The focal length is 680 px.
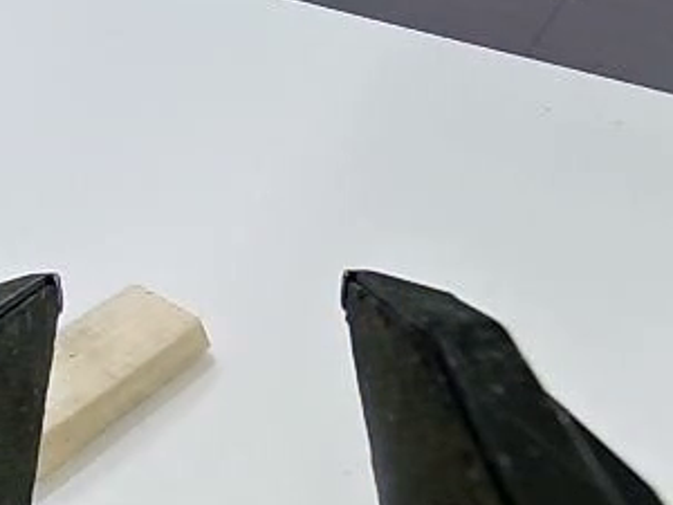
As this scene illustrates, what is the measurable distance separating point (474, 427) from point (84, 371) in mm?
184

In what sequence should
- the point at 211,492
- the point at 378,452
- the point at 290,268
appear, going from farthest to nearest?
1. the point at 290,268
2. the point at 211,492
3. the point at 378,452

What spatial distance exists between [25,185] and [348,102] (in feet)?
0.590

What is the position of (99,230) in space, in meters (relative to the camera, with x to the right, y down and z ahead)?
(-0.108, -0.010, 0.299)

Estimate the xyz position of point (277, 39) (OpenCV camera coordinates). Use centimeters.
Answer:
(-3.8, -13.4, 42.9)

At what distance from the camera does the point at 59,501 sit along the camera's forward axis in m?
0.211

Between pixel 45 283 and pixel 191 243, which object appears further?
pixel 191 243

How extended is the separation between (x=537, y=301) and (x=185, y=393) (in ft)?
0.485

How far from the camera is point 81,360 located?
0.222 meters

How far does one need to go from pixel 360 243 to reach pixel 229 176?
7.5cm

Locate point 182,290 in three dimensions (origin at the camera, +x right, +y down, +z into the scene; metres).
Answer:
(-0.064, 0.016, 0.279)

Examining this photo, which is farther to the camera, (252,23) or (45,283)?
(252,23)

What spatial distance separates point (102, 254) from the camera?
289 millimetres

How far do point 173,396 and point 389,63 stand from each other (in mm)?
253

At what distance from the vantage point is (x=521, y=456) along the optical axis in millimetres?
63

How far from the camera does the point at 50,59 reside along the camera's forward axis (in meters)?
0.398

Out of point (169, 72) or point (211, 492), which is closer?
point (211, 492)

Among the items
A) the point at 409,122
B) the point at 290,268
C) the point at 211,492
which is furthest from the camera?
the point at 409,122

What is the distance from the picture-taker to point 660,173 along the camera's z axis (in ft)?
1.183

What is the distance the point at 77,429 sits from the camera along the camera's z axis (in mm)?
208

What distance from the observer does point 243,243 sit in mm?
302

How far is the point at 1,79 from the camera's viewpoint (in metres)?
0.379

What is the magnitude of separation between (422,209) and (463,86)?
0.107 m
